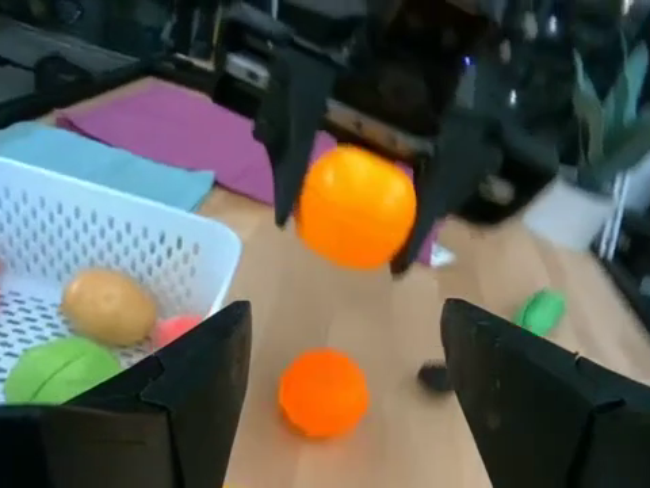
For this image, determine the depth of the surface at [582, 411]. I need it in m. Approx. 0.063 m
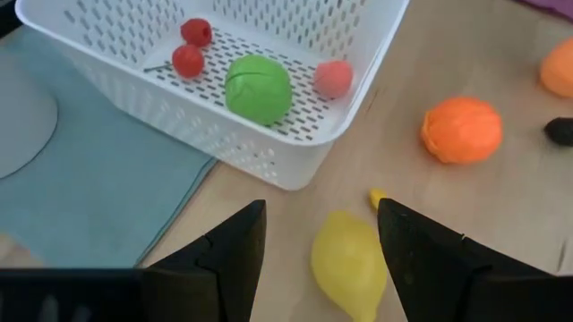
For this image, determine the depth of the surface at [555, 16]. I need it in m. Approx. 0.314 m
